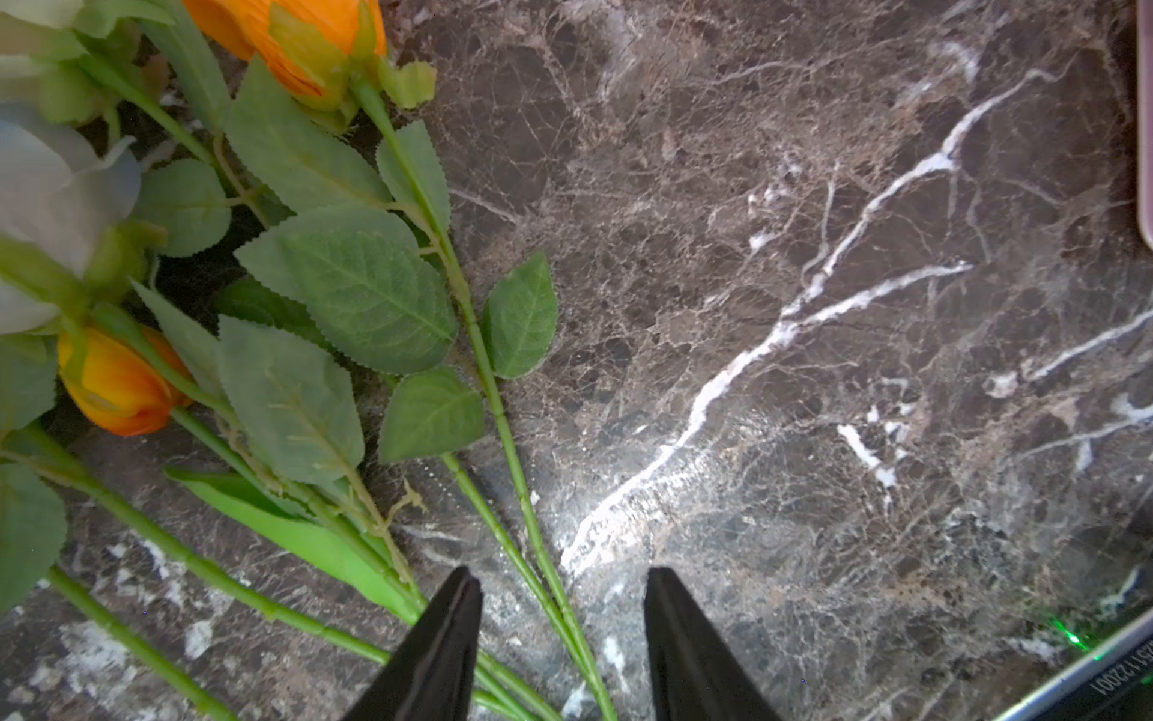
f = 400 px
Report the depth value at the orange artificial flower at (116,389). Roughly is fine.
About 14 cm from the camera.
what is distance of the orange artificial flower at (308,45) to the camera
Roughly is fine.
Roughly 13 cm from the viewpoint.
